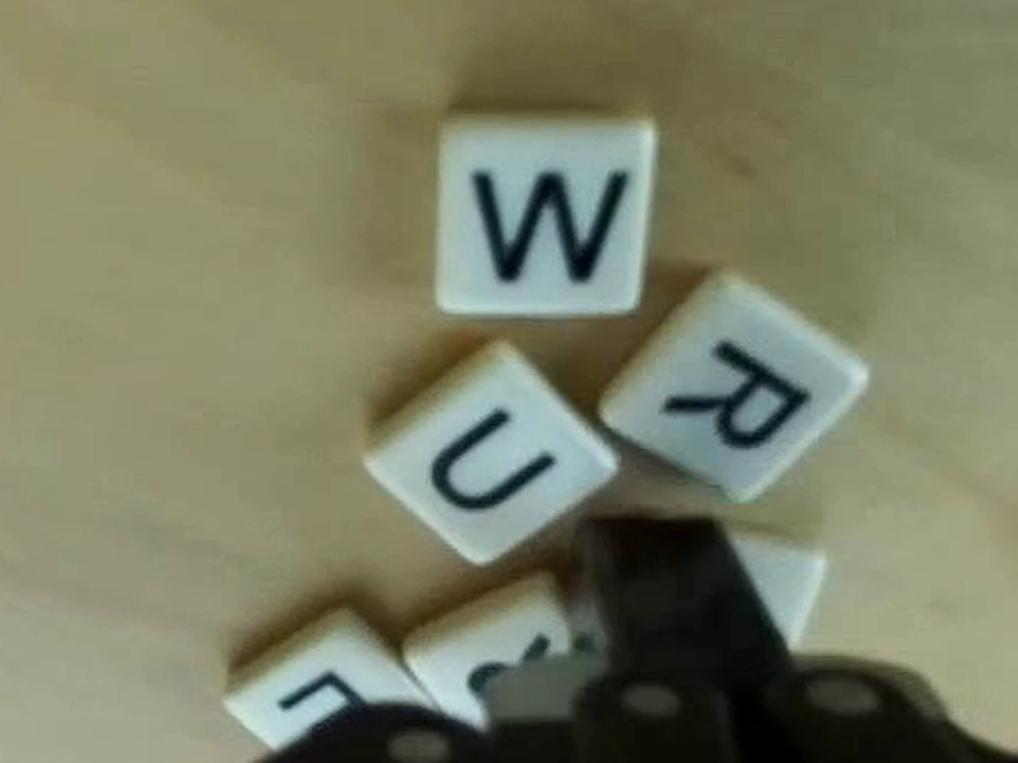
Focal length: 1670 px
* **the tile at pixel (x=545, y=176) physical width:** 1.8 cm.
